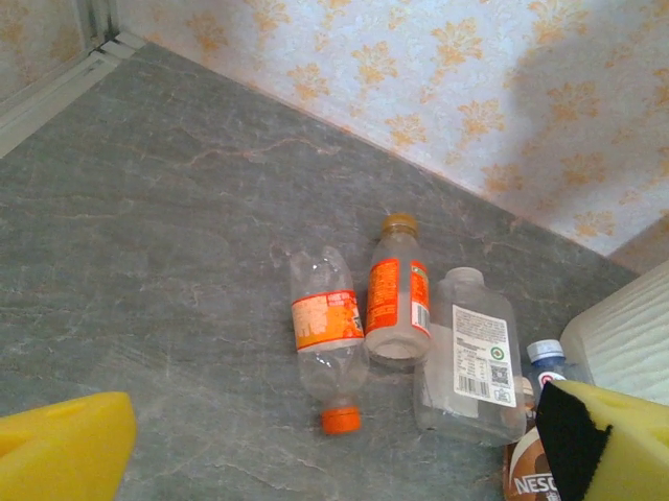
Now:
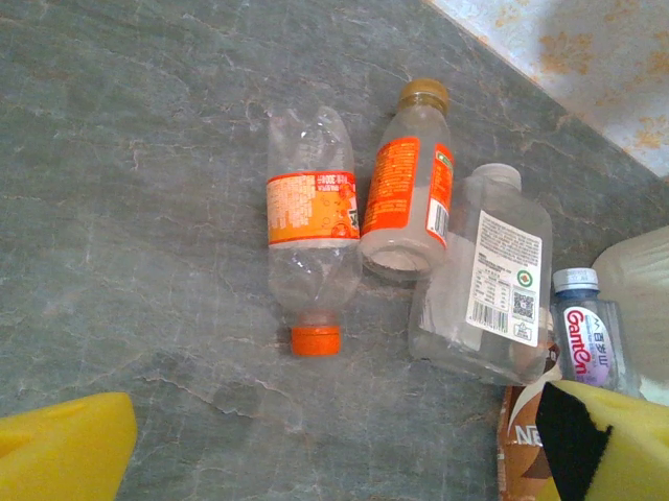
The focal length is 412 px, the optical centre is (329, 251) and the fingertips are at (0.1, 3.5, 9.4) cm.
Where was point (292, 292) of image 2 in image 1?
[318, 384]
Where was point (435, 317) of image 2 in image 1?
[431, 392]
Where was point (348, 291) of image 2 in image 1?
[361, 379]
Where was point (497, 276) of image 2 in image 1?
[474, 353]
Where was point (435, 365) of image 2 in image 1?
[440, 435]
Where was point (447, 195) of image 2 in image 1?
[425, 297]
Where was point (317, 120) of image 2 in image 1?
[323, 257]
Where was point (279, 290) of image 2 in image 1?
[308, 384]
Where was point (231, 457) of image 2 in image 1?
out of view
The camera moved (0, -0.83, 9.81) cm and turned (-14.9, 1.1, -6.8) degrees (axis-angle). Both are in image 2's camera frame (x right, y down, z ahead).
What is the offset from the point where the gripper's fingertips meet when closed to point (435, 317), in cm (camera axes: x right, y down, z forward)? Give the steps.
Same point in image 1: (431, 392)
Lens distortion: small
Corrected for the turn = (431, 392) rotated by (14.9, -1.1, 6.8) degrees = (407, 289)
Disparity in x = 407 - 435 = -28 px
Pixels from centre = 407 - 329 = 78 px
Depth = (focal length * move right - pixels from centre * move ahead) / disparity = (412 * 0 - 78 * 9.81) / (-28) = (0 - 765.18) / (-28) = -765.18 / (-28) = 27.3 cm
Right of the camera = (x - centre x) * depth / focal length = (435 - 329) * 27.3 / 412 = 7.0 cm
Down from the camera = (y - centre y) * depth / focal length = (317 - 251) * 27.3 / 412 = 4.4 cm
From the fingertips = (right, down, depth) - fingertips = (7.0, 4.4, 27.3) - (0.1, 3.5, 9.4) = (6.9, 0.9, 17.9) cm
Would the fingertips close on that exact spot? no
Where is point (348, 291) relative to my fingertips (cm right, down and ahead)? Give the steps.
Same point in image 1: (361, 379)
Lens distortion: small
Corrected for the turn = (361, 379) rotated by (14.9, -1.1, 6.8) degrees = (343, 270)
Disparity in y = 270 - 291 = -21 px
Pixels from centre = 270 - 251 = 19 px
Depth = (focal length * move down - pixels from centre * move ahead) / disparity = (412 * (-0.83) - 19 * 9.81) / (-21) = (-341.96 - 186.39) / (-21) = -528.35 / (-21) = 25.2 cm
Right of the camera = (x - centre x) * depth / focal length = (348 - 329) * 25.2 / 412 = 1.2 cm
Down from the camera = (y - centre y) * depth / focal length = (291 - 251) * 25.2 / 412 = 2.4 cm
From the fingertips = (right, down, depth) - fingertips = (1.2, 2.4, 25.2) - (0.1, 3.5, 9.4) = (1.1, -1.1, 15.8) cm
Would the fingertips close on that exact spot? no
